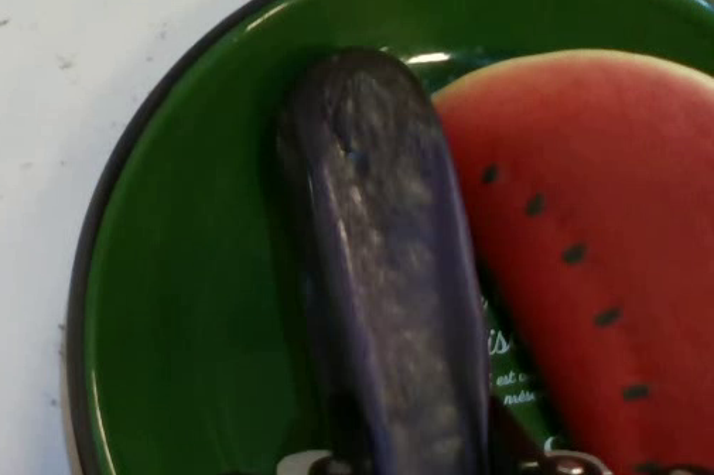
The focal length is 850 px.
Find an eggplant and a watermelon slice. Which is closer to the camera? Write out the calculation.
Eggplant: pixel (389, 310), depth ≈ 18.0 cm
Watermelon slice: pixel (601, 252), depth ≈ 21.4 cm
Comparison: 18.0 < 21.4
Answer: eggplant
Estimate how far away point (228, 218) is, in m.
0.242
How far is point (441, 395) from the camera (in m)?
0.175
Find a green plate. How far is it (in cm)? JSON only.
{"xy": [184, 338], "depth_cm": 23.2}
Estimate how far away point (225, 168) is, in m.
0.241
